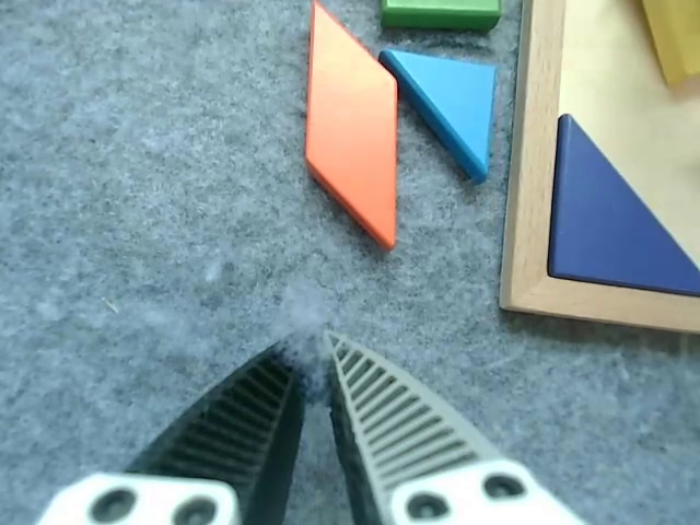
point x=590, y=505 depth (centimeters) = 13
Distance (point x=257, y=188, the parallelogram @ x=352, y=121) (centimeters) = 3
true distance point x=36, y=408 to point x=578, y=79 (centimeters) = 18
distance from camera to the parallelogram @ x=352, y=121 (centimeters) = 14
